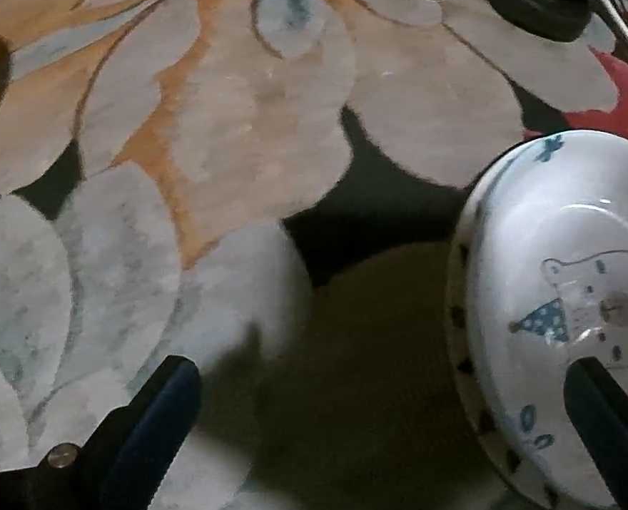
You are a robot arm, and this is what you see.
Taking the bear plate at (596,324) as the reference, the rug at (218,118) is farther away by 35 millimetres.
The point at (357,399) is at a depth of 180 millimetres.
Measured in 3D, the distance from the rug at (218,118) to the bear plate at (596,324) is 216 millimetres.
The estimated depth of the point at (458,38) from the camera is 253 millimetres.
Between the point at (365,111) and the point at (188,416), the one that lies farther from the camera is the point at (365,111).
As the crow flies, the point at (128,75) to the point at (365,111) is 136 millimetres.
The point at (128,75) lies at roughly 218 millimetres from the camera.
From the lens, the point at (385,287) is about 196 millimetres away.
